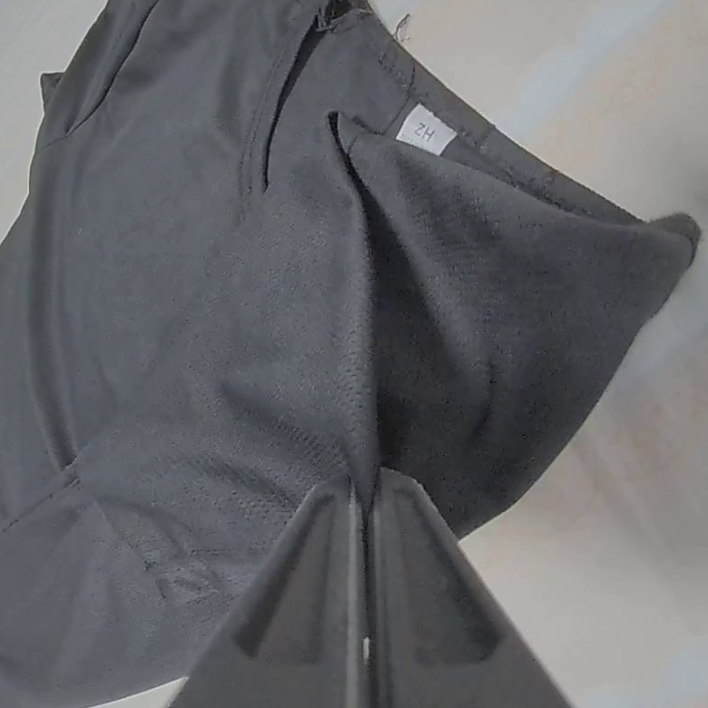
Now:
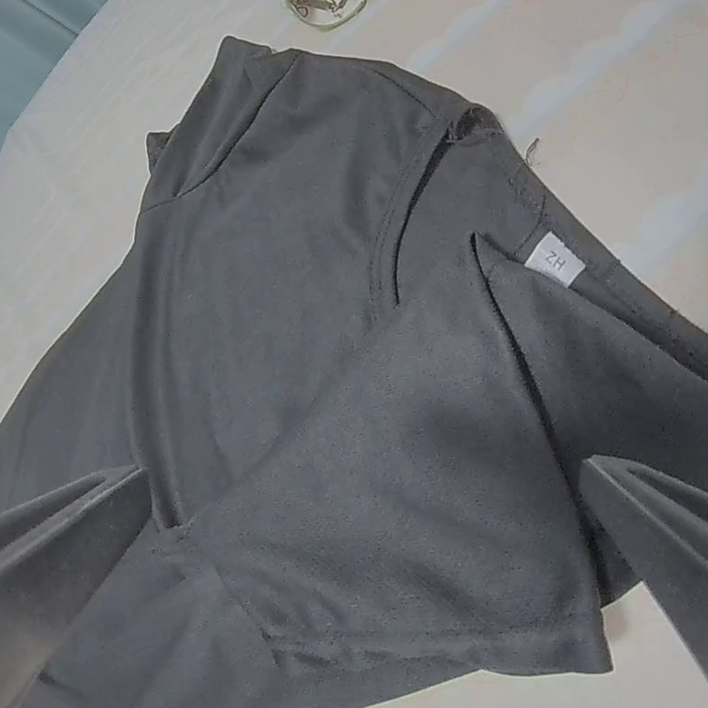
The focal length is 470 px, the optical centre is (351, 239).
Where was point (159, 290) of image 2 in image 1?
[52, 229]
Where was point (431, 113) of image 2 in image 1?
[302, 4]
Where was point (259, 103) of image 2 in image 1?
[140, 23]
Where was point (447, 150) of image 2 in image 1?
[319, 39]
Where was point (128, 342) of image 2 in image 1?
[25, 287]
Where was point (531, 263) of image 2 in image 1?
[399, 137]
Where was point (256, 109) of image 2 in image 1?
[138, 30]
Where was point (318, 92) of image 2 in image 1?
[197, 4]
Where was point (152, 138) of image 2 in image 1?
[46, 79]
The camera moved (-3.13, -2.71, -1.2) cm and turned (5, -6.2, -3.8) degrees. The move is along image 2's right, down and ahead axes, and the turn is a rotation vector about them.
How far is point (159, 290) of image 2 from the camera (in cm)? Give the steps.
Match in image 1: (52, 229)
Lens distortion: too large to triangulate
Estimated depth ~ 29.9 cm
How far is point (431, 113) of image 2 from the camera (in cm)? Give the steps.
Match in image 1: (302, 4)
Lens distortion: too large to triangulate
Estimated depth ~ 21.6 cm
